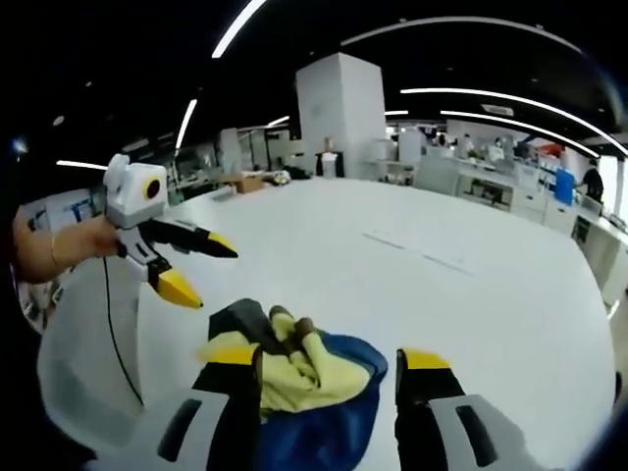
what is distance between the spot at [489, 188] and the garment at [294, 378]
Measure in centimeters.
454.4
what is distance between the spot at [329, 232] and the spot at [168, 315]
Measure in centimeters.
43.4
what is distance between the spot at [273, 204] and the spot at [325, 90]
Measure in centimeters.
260.6
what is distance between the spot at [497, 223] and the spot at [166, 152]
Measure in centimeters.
618.2
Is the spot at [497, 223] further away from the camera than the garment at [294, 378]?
Yep.
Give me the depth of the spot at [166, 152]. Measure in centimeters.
373.7
